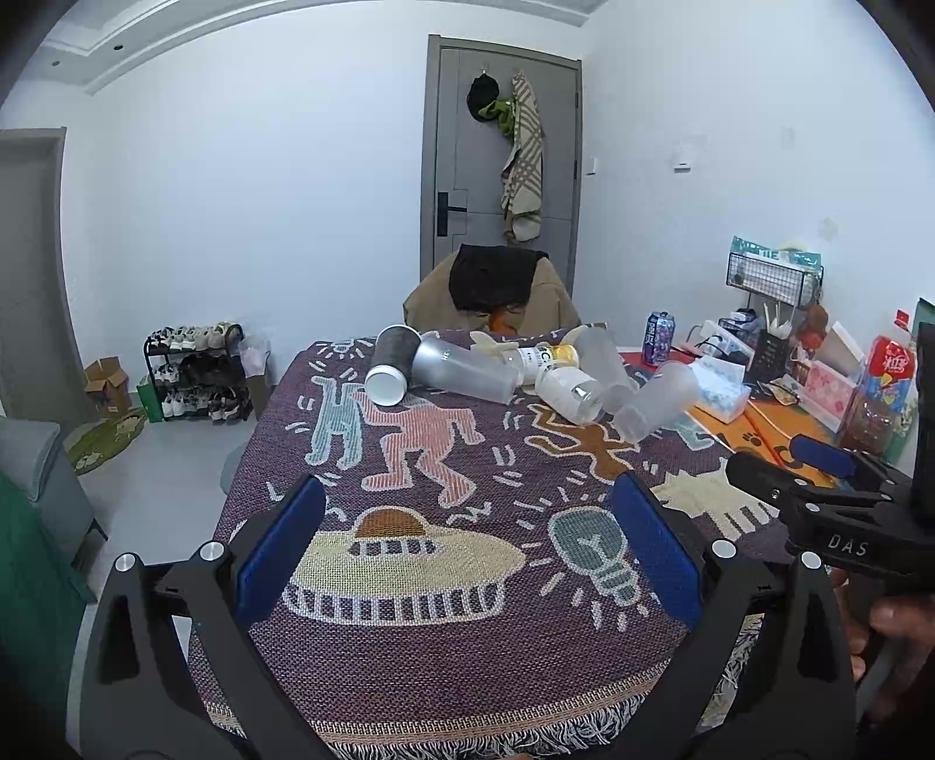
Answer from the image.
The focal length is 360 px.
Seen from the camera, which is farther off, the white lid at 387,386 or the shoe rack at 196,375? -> The shoe rack is further away.
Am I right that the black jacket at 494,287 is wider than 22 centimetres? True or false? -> True.
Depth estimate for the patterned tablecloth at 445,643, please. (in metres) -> About 0.215 metres.
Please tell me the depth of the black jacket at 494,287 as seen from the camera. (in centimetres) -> Depth: 117.6 centimetres.
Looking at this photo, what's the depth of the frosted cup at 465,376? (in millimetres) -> It's 547 millimetres away.
